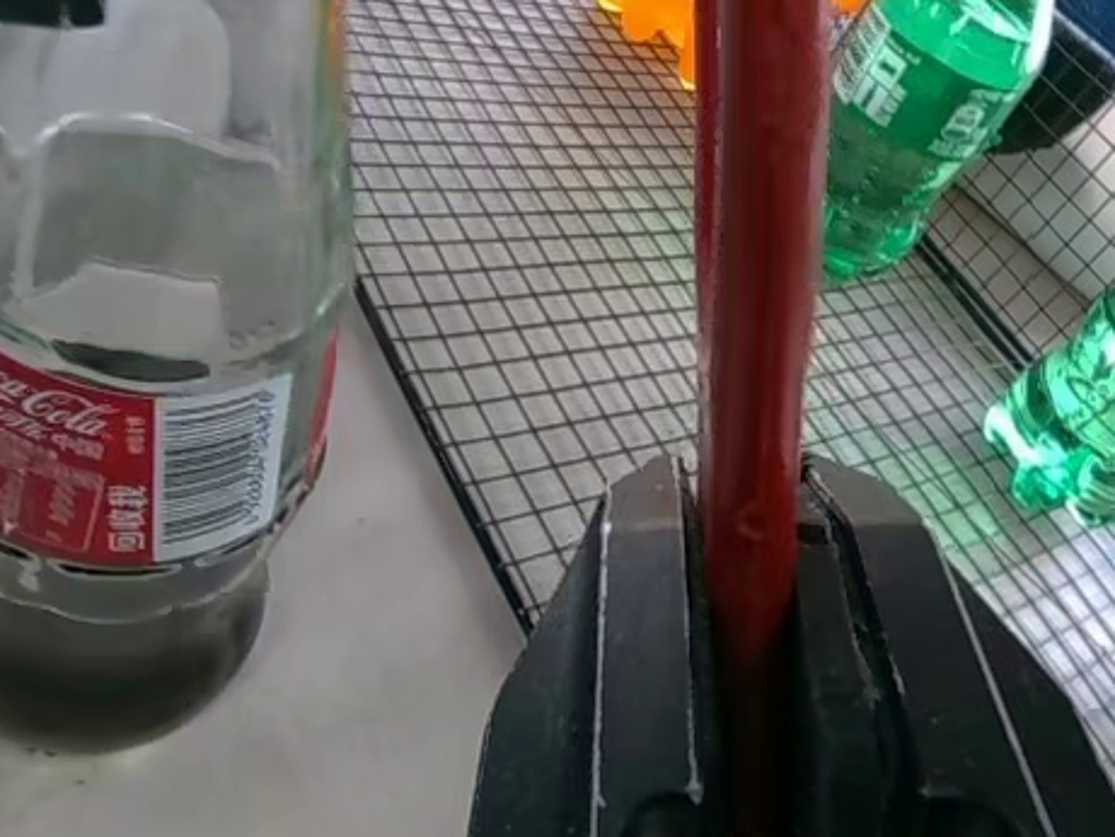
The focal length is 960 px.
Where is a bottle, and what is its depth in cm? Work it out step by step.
Position in the image: (944, 49)
Edge pixels: (866, 8), (1013, 106)
Span in pixels = sqrt((1013 - 866)^2 + (106 - 8)^2) = 177 px
Physical span: about 5.5 cm
Distance = focal length * physical span / span in pixels = 960 * 5.5 / 177 = 29.8 cm
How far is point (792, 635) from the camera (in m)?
0.068
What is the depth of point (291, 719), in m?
0.191
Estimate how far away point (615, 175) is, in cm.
35.1
